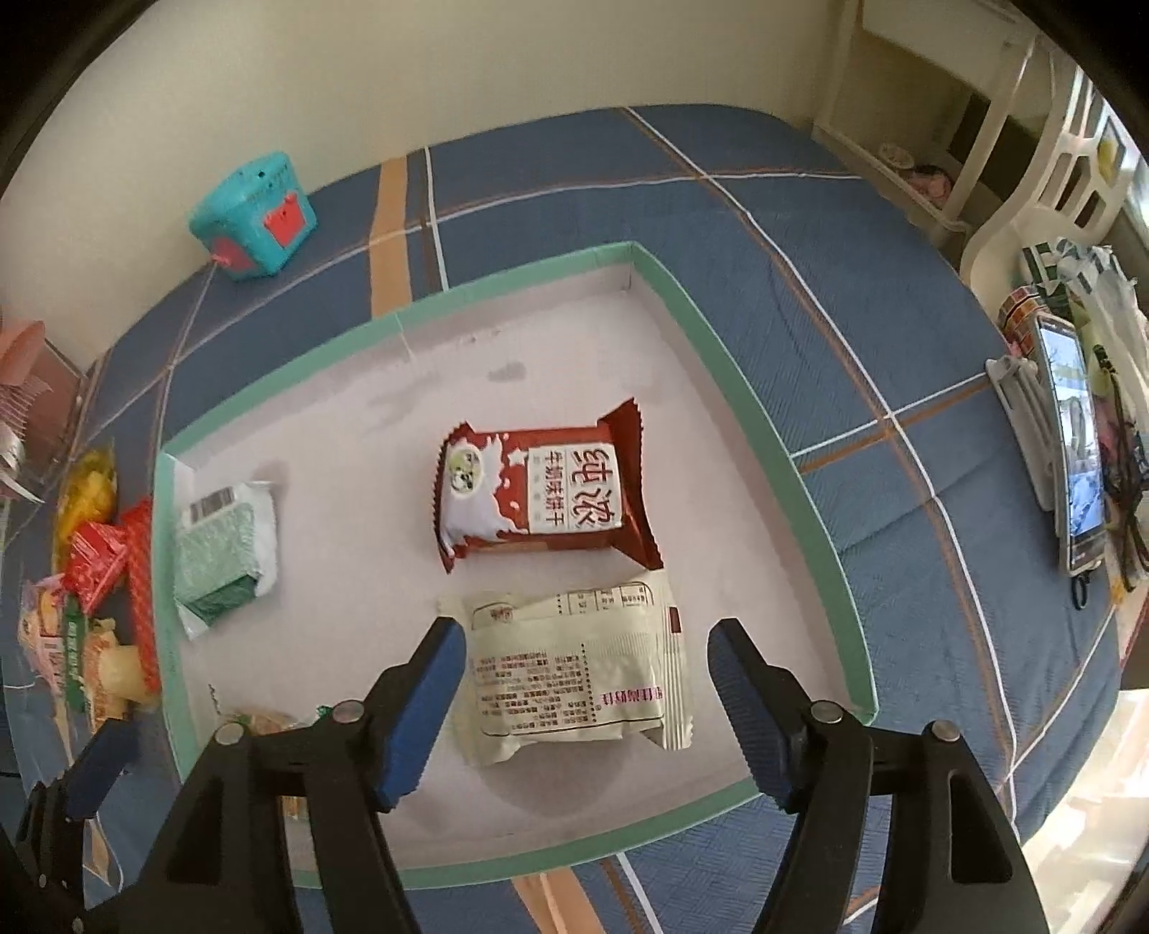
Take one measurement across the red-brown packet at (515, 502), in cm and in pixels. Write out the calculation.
True size ≈ 7.4 cm
Edge pixels: (433, 514), (641, 484)
Size in pixels = √((641 - 433)² + (514 - 484)²) = 210 px
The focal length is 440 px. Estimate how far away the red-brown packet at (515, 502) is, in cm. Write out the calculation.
Distance from the camera = focal length × true size / size in pixels = 440 × 7.4 / 210 = 15.5 cm
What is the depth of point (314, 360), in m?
0.182
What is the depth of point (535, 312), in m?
0.208
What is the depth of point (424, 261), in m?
0.229
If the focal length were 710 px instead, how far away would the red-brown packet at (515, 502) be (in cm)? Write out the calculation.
Distance from the camera = focal length × true size / size in pixels = 710 × 7.4 / 210 = 25.0 cm
